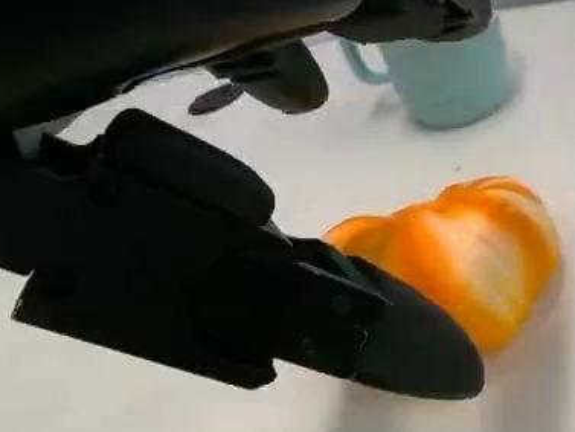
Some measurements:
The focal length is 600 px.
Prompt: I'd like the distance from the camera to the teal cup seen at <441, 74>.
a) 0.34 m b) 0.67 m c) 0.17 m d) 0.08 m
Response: a

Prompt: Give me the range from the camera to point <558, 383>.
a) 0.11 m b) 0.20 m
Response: b

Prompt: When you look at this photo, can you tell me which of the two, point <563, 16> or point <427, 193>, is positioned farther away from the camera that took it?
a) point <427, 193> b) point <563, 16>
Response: b

